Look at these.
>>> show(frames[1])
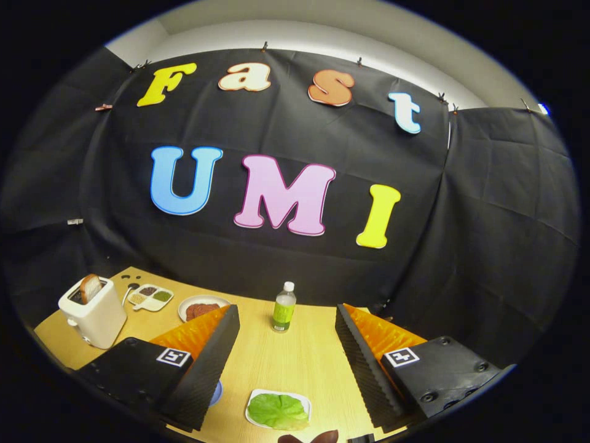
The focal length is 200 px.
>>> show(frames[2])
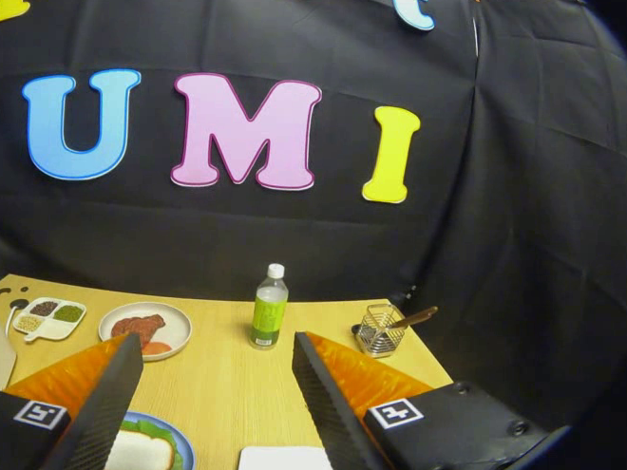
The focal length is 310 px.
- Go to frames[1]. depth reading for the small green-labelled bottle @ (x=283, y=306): 53.7 centimetres.
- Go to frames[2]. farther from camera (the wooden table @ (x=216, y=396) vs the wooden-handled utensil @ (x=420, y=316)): The wooden-handled utensil.
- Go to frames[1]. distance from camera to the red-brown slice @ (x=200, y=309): 57.1 centimetres.
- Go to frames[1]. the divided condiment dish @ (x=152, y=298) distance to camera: 56.1 centimetres.
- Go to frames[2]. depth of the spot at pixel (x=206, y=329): 63.5 centimetres.
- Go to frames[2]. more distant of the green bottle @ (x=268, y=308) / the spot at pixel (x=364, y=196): The spot at pixel (x=364, y=196).
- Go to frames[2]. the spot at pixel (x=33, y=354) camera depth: 37.9 centimetres.
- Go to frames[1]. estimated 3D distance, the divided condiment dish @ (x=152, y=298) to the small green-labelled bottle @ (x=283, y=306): 50.5 centimetres.
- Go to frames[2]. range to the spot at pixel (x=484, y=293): 87.6 centimetres.
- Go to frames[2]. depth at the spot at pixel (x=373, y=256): 91.9 centimetres.
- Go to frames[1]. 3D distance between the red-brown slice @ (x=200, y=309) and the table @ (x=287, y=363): 35.4 centimetres.
